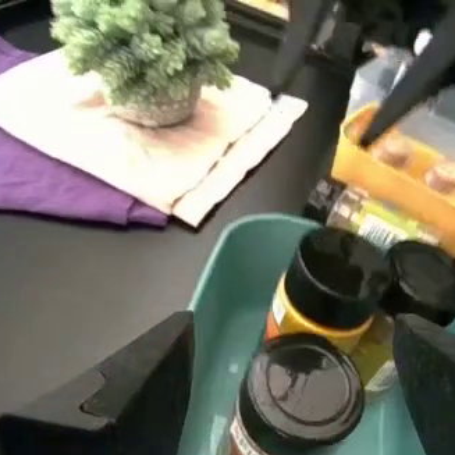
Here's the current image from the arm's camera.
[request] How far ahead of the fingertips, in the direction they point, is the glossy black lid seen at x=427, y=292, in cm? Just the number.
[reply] 9.4
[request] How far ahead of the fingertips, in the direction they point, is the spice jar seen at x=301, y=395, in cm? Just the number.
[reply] 3.9
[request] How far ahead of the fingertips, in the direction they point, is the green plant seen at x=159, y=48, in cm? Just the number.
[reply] 27.1
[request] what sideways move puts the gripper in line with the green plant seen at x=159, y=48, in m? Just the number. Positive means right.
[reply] -0.073
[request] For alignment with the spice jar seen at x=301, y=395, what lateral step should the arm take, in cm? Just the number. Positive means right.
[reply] 1.1
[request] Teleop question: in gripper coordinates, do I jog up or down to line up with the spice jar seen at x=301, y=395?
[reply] down
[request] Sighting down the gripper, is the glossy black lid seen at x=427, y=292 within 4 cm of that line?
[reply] no
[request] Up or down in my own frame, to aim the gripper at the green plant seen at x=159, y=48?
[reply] up
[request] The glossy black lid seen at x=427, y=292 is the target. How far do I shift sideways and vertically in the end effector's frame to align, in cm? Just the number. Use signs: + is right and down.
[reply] [7.6, 3.2]
